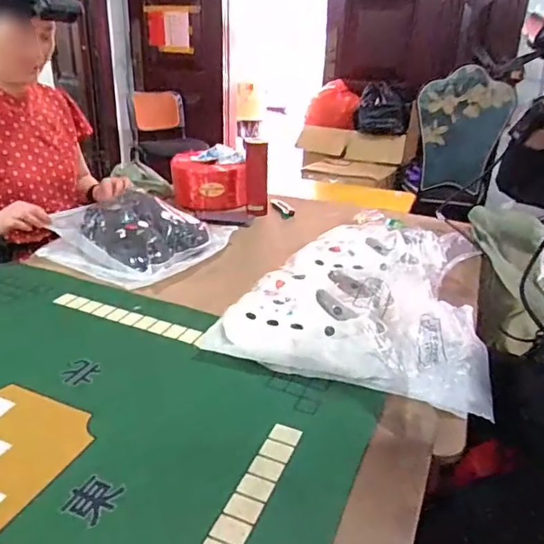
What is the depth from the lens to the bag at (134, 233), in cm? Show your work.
Edges: (35, 253), (236, 228)
Actual size parallel to the image plane ≈ 48.7 cm
Size in the image = √((236 - 35)² + (253 - 228)²) = 203 px
Focal length ≈ 500 px
Distance = focal length × actual size / size in the image = 500 × 48.7 / 203 = 120.0 cm
